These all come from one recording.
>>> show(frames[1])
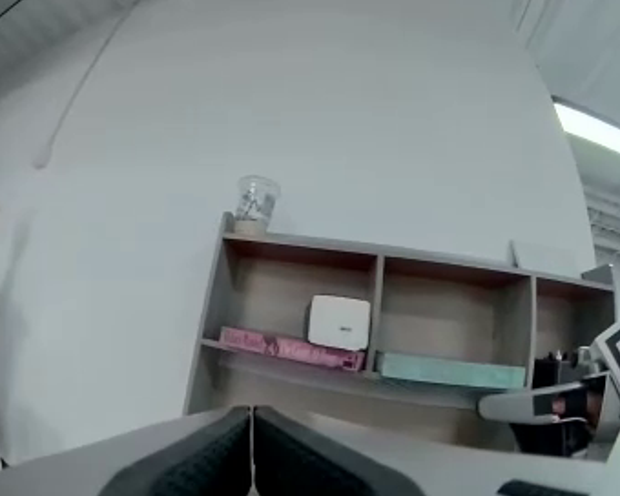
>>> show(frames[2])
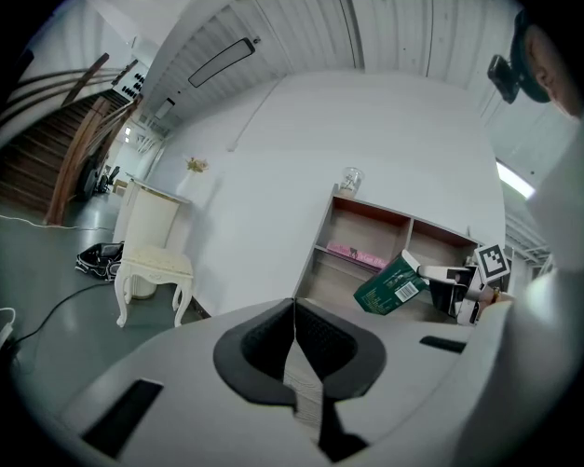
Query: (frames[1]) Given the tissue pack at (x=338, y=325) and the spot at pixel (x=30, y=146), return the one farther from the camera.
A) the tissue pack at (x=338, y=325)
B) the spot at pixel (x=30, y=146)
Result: B
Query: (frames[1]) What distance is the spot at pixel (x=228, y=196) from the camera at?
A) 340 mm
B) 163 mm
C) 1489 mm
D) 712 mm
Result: D
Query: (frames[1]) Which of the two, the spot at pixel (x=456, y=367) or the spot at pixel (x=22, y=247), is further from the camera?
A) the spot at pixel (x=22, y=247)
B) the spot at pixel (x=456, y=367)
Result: A
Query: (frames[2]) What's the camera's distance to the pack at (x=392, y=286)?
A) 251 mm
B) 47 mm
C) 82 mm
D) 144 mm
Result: A
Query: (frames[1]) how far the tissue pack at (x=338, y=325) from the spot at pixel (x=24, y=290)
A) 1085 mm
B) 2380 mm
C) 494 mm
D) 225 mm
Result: A
